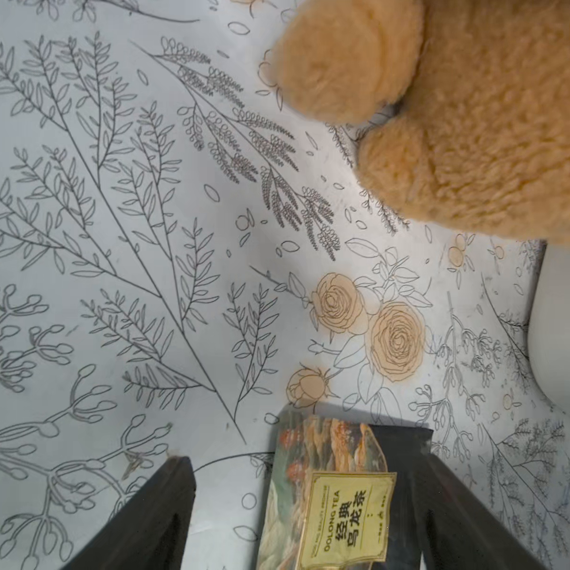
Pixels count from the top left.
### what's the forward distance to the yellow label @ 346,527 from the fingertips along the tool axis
About 18 mm.

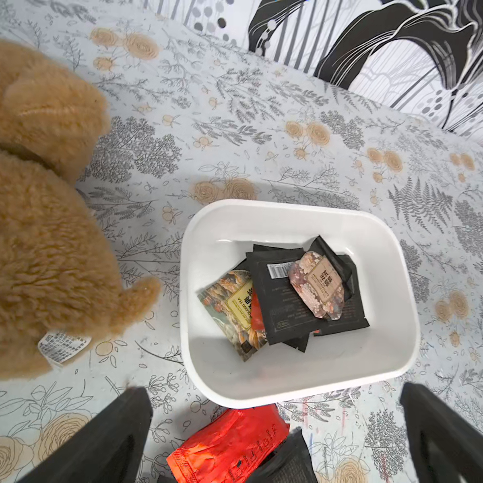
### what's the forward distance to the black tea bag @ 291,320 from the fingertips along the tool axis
About 153 mm.

